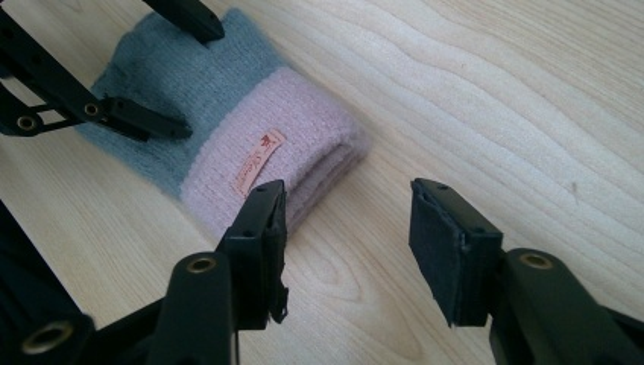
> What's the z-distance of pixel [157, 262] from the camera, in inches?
Roughly 7.2 in.
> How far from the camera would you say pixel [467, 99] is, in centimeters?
It's 16.1 cm away.
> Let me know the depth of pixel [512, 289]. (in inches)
About 2.5 in.
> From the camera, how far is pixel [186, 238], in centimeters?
18.1 cm or so.
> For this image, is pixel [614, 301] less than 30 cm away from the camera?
yes
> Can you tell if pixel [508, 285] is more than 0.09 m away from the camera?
no
